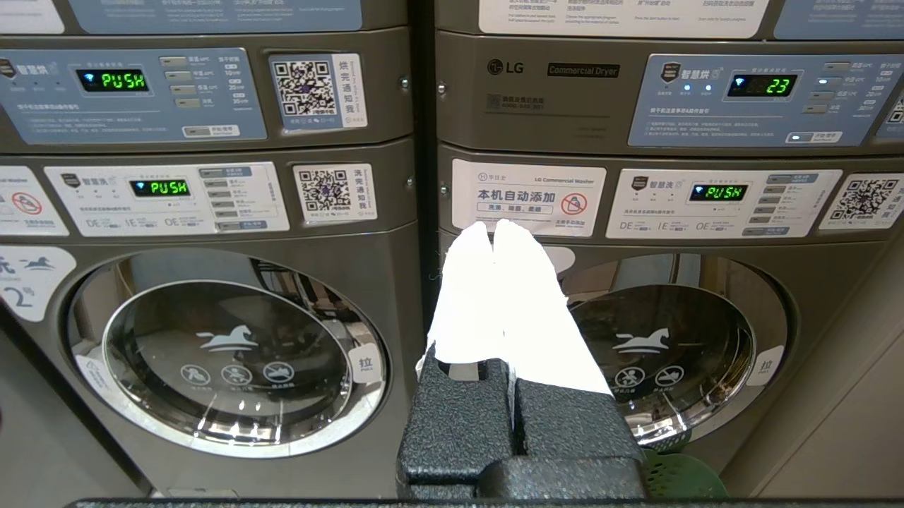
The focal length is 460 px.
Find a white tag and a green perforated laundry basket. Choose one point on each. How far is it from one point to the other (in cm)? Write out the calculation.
White tag: pixel (544, 196), depth ≈ 58.6 cm
Green perforated laundry basket: pixel (682, 477), depth ≈ 98.5 cm
Offset in the image plane ≈ 66.8 cm
Depth offset = 98.5 − 58.6 = 39.9 cm
Distance = √(offset in the image plane² + depth offset²) = √(66.8² + 39.9²) = 77.8 cm
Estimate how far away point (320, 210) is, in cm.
62.1
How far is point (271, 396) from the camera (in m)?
0.864
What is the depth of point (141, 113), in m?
0.516
